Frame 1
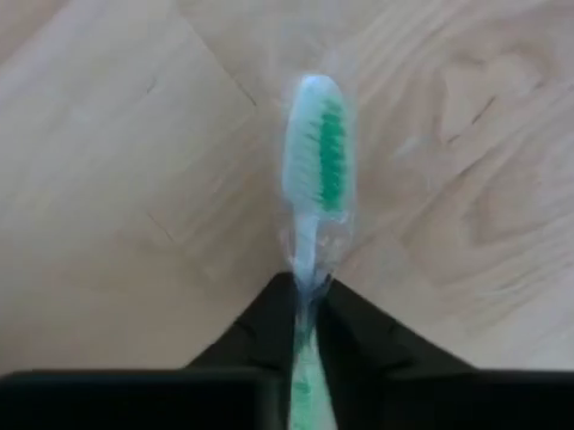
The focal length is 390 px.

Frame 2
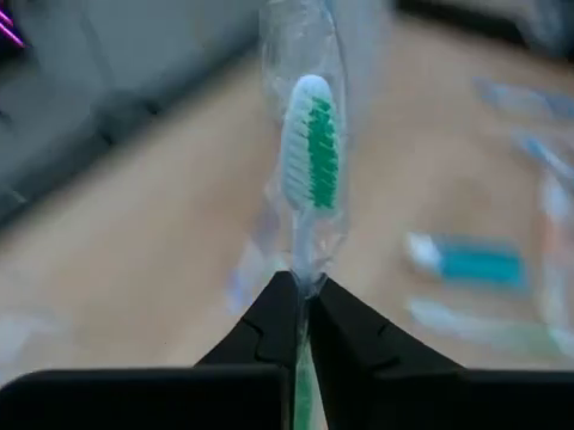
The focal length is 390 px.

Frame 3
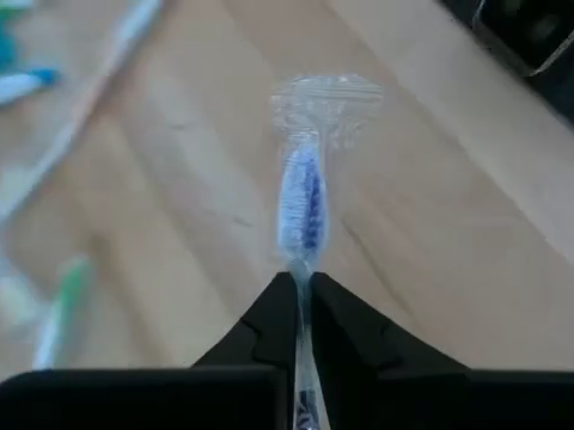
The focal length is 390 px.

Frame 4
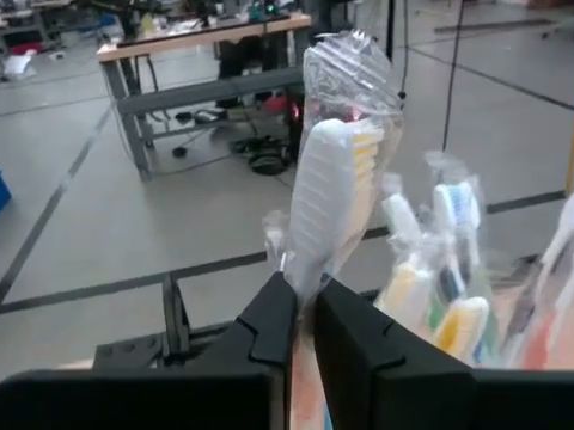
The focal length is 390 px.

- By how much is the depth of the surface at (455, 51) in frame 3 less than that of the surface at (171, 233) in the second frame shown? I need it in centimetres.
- 16.5 centimetres
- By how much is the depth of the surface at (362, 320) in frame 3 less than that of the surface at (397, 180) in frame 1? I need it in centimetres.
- 2.4 centimetres
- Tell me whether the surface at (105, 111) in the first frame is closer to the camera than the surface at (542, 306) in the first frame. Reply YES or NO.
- YES
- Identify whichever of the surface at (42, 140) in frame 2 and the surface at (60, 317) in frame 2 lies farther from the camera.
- the surface at (42, 140) in frame 2
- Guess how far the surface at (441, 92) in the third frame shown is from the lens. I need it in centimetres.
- approximately 19.7 centimetres
